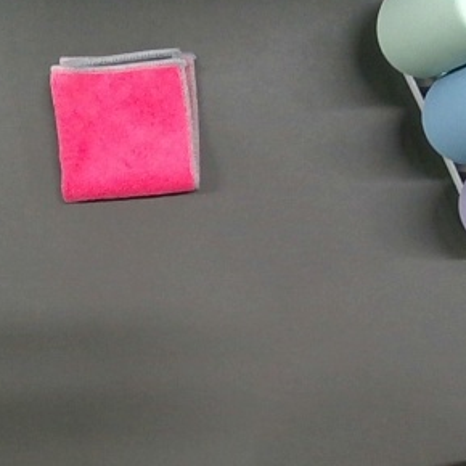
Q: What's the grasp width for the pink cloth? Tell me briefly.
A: The pink cloth measures 12.0 centimetres across.
